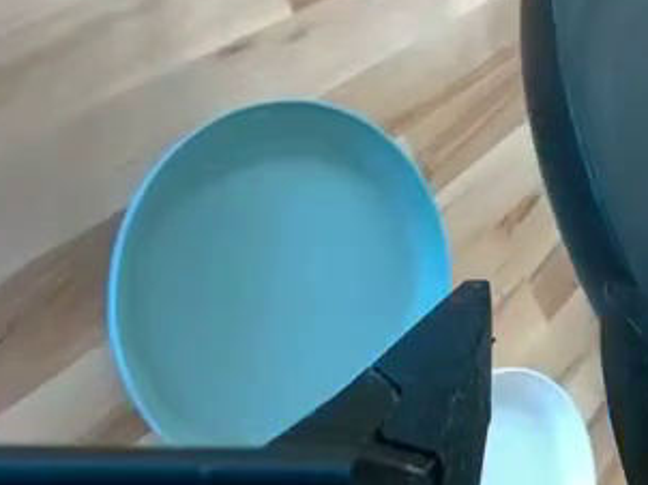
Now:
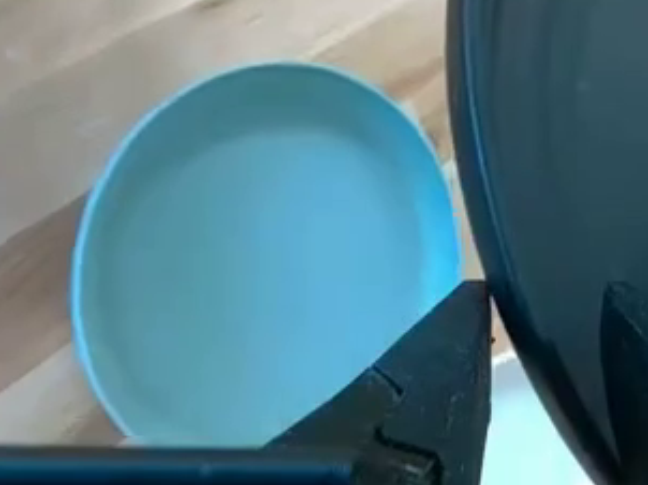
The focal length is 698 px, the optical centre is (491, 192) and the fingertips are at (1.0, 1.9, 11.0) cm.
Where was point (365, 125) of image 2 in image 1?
[365, 157]
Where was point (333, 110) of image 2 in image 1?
[337, 143]
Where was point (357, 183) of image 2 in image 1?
[357, 209]
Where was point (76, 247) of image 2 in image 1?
[112, 259]
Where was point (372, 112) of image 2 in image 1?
[371, 146]
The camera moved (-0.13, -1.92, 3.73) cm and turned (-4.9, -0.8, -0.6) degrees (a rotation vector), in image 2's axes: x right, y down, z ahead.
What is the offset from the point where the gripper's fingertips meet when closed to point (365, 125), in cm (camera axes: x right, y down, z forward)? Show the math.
Match in image 1: (365, 157)
Lens distortion: small
With the camera's turn undone = (365, 157) rotated by (4.9, 0.8, 0.6) degrees = (375, 96)
Shift in y = 96 - 125 = -29 px
Pixels from centre = 96 - 192 = -96 px
Depth = (focal length · move down - pixels from centre · move ahead) / shift = (698 · (-1.92) - (-96) · 3.73) / (-29) = (-1340.16 - (-358.08)) / (-29) = -982.08 / (-29) = 33.9 cm
Right of the camera = (x - centre x) · depth / focal length = (365 - 491) · 33.9 / 698 = -6.1 cm
Down from the camera = (y - centre y) · depth / focal length = (125 - 192) · 33.9 / 698 = -3.3 cm
Offset = (right, down, depth) - fingertips = (-6.1, -3.3, 33.9) - (1.0, 1.9, 11.0) = (-7.1, -5.2, 22.9) cm
Is that point where the fingertips would close? no
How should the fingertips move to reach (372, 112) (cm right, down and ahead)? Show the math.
Match in image 1: (371, 146)
Lens distortion: small
With the camera's turn undone = (371, 146) rotated by (4.9, 0.8, 0.6) degrees = (381, 85)
Shift in y = 85 - 112 = -27 px
Pixels from centre = 85 - 192 = -107 px
Depth = (focal length · move down - pixels from centre · move ahead) / shift = (698 · (-1.92) - (-107) · 3.73) / (-27) = (-1340.16 - (-399.11)) / (-27) = -941.05 / (-27) = 34.9 cm
Right of the camera = (x - centre x) · depth / focal length = (372 - 491) · 34.9 / 698 = -5.9 cm
Down from the camera = (y - centre y) · depth / focal length = (112 - 192) · 34.9 / 698 = -4.0 cm
Offset = (right, down, depth) - fingertips = (-5.9, -4.0, 34.9) - (1.0, 1.9, 11.0) = (-6.9, -5.9, 23.9) cm
Is that point where the fingertips would close? no
